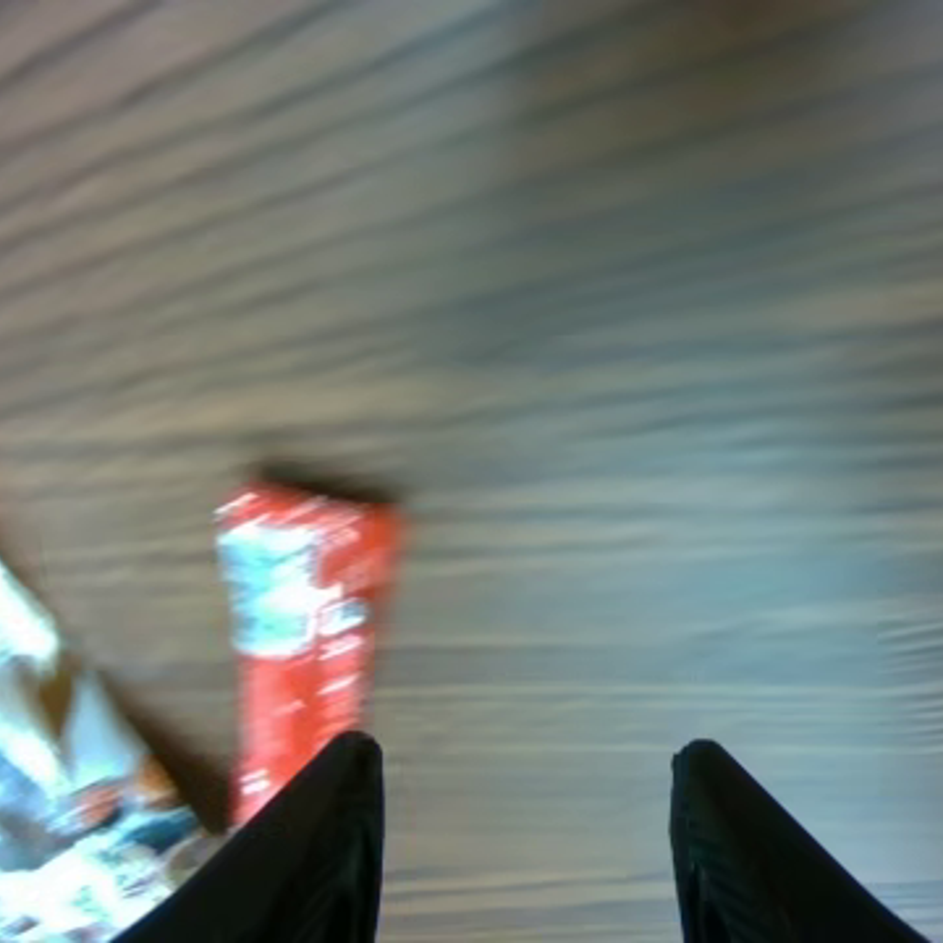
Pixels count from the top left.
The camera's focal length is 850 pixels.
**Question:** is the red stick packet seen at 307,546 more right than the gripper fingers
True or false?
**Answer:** false

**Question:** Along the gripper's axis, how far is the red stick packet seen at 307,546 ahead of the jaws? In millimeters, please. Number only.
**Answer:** 77

